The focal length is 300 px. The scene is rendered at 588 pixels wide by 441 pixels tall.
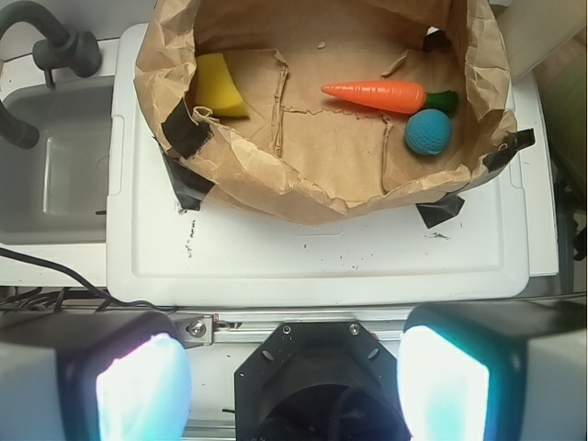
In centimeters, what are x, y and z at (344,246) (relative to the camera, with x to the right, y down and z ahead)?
(6.1, 2.1, 28.9)

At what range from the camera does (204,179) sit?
0.734 feet

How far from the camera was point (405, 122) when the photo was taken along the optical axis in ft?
0.966

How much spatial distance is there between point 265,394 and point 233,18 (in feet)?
1.092

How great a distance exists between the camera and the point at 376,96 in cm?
27.8

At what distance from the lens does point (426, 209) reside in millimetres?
284

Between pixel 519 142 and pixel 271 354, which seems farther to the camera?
pixel 271 354

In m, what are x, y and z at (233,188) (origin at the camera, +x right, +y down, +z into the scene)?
(-0.029, -0.023, 0.190)

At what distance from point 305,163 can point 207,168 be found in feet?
0.431

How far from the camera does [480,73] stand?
200 mm

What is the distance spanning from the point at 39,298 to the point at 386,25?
0.451 m

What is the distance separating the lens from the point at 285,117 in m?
0.300

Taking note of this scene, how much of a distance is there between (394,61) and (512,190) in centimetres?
17.7

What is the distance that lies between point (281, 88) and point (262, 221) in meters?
0.134

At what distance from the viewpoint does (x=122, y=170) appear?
0.983 ft

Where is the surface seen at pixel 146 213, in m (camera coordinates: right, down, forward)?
(-0.131, -0.011, 0.296)

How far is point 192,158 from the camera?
18.7 cm

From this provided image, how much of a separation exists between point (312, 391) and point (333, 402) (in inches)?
0.60

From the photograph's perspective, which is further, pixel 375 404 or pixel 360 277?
pixel 360 277

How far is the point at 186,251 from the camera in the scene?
0.291m
